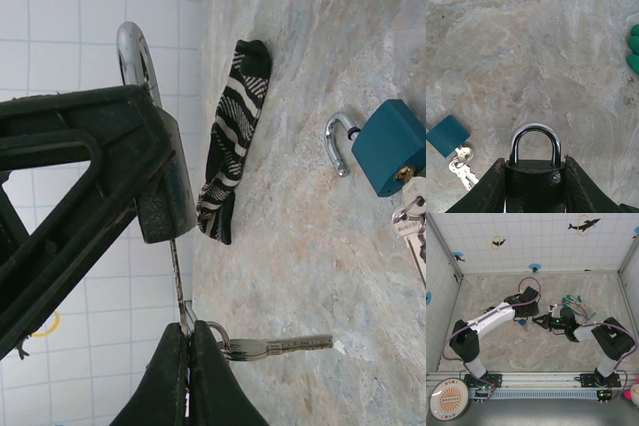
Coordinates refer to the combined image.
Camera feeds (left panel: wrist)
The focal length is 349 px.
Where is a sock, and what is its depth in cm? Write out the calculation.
Location: (236, 133)
Edge pixels: (208, 236), (256, 40)
Size in the image = sqrt((256 - 208)^2 + (236 - 40)^2) = 202 px
Real size ≈ 24.8 cm
Distance from the camera = focal length * real size / size in the image = 349 * 24.8 / 202 = 42.8 cm
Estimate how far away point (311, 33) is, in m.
0.259
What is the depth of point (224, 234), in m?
0.445
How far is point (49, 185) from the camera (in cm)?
63.2
